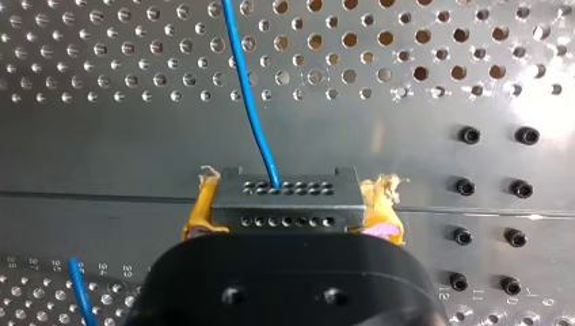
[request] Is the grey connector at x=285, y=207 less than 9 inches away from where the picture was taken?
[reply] Yes.
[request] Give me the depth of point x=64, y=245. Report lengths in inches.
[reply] Approximately 12.0 inches.
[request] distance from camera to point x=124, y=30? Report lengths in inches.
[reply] Approximately 10.2 inches.
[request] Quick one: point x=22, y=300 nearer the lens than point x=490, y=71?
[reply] No.
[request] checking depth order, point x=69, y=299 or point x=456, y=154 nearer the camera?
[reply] Point x=456, y=154.
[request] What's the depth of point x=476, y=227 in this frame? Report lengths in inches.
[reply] Approximately 9.6 inches.
